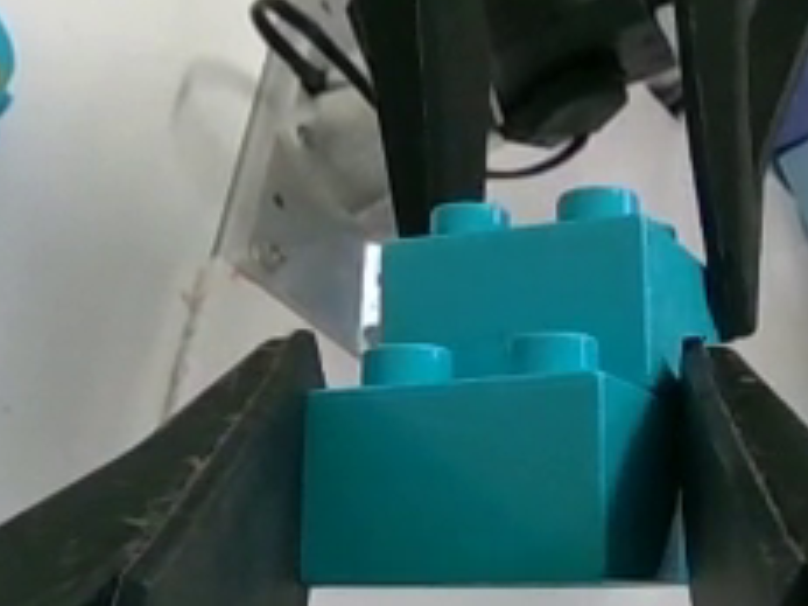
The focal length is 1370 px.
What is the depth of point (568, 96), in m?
0.499
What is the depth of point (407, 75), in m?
0.175
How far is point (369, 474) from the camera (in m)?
0.133
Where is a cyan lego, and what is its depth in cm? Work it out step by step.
Pixel: (526, 474)
Endpoints: (487, 376), (487, 583)
Size in pixels = 583 - 376 = 207 px
Physical size ≈ 1.9 cm
Depth = focal length × physical size / size in pixels = 1370 × 1.9 / 207 = 12.6 cm
